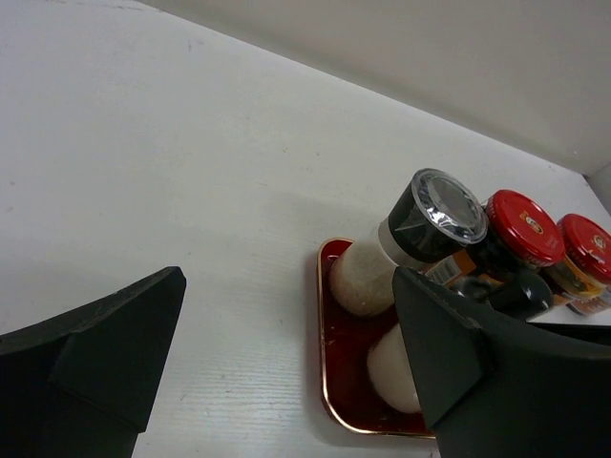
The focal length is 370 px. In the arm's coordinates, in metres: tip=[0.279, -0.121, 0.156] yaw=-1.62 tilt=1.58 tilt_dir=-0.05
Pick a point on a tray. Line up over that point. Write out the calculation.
Tray: pixel (353, 405)
Going straight down, the gripper lands at: (204, 384)
Offset right in the image ≈ 0.114 m
Offset up in the image ≈ -0.001 m
Image right, in the arm's axes = (cos(yaw), sin(yaw)) = (cos(-1.62), sin(-1.62)) = (-0.049, -0.999)
Image up, in the arm's axes = (-sin(yaw), cos(yaw)) = (0.999, -0.049)
Move = offset right × image right + offset up × image up = 0.114 × (-0.049, -0.999) + (-0.001) × (0.999, -0.049) = (-0.007, -0.114) m
New position = tip + move = (0.279, -0.121) + (-0.007, -0.114) = (0.272, -0.235) m
Length of the move = √((-0.007)² + (-0.114)²) = 0.114 m
Lined up to begin with (within 0.02 m)? 0.114 ≥ 0.02, so no
